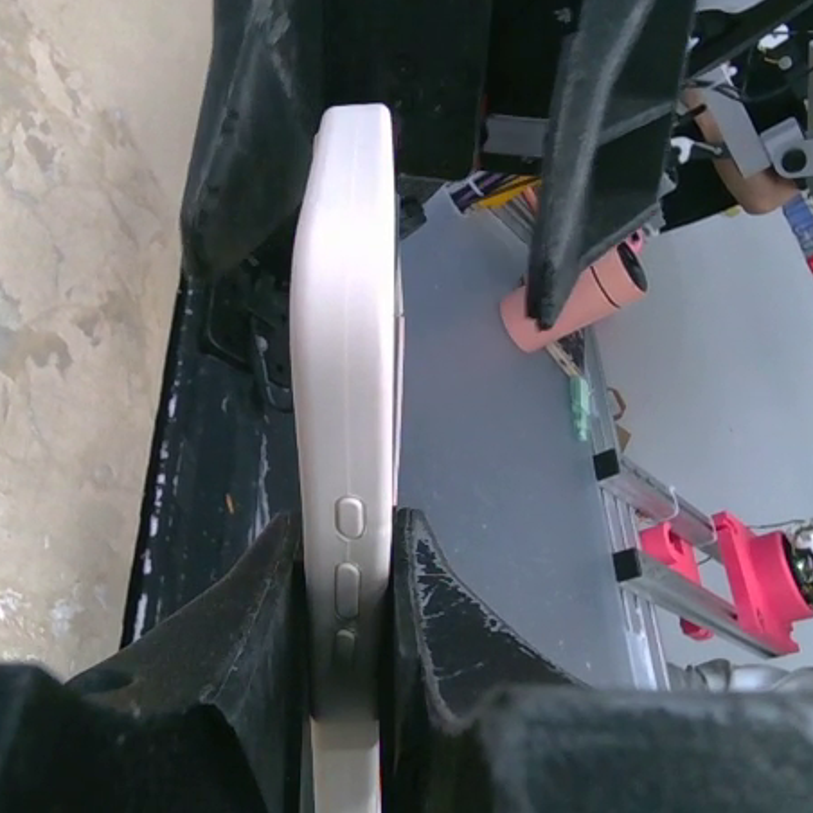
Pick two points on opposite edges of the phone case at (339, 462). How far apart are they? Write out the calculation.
True size ≈ 1.2 cm
Edges: (299, 462), (398, 462)
Apparent size = 398 - 299 = 99 px
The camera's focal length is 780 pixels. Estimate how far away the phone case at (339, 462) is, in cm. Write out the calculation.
Depth = focal length * true size / apparent size = 780 * 1.2 / 99 = 9.5 cm
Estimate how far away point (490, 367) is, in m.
0.732
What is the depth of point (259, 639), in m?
0.084
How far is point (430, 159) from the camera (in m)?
0.195
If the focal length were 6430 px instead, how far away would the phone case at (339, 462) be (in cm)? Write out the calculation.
Depth = focal length * true size / apparent size = 6430 * 1.2 / 99 = 77.9 cm
